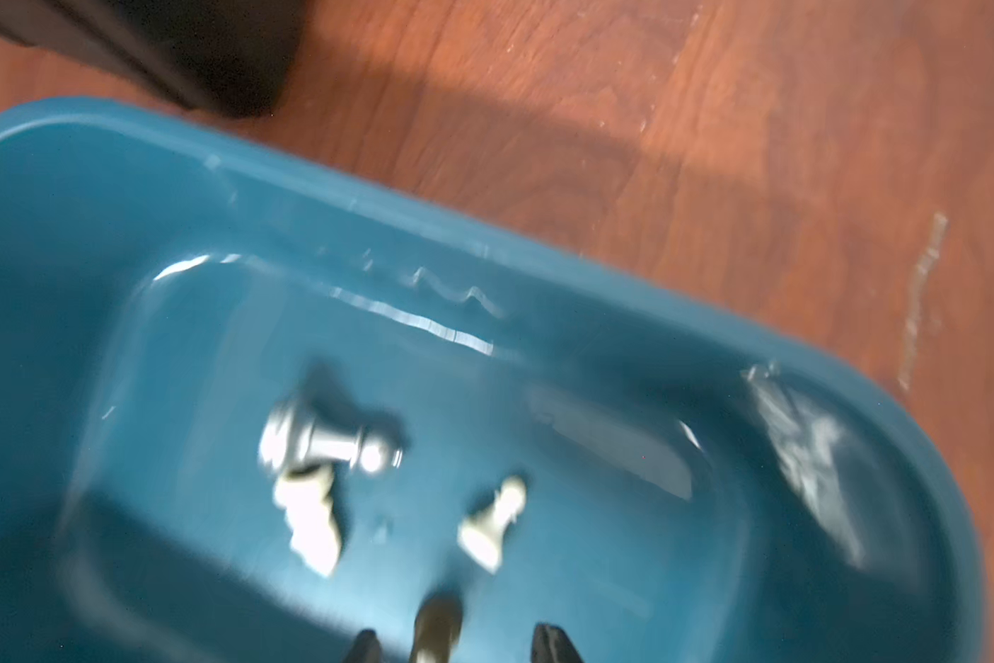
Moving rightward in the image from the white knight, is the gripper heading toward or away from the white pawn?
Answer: toward
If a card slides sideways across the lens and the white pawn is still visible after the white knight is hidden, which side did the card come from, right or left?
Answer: left
